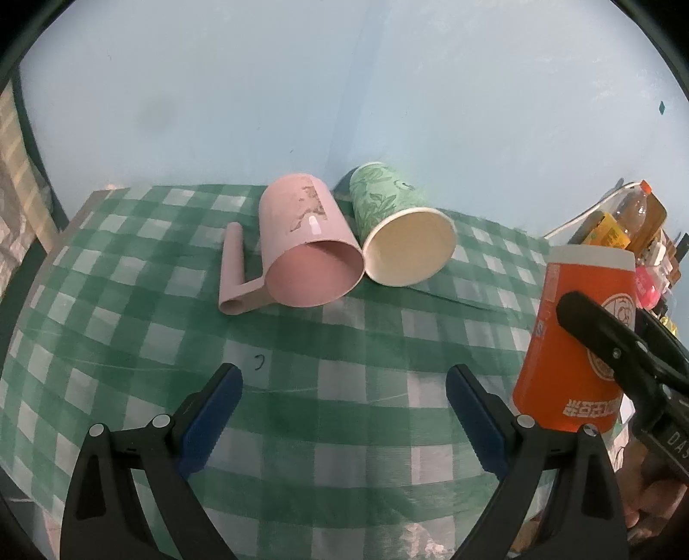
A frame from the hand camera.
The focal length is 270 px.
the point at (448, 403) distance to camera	7 inches
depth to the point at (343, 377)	7 inches
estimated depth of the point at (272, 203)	8 inches
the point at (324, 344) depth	8 inches
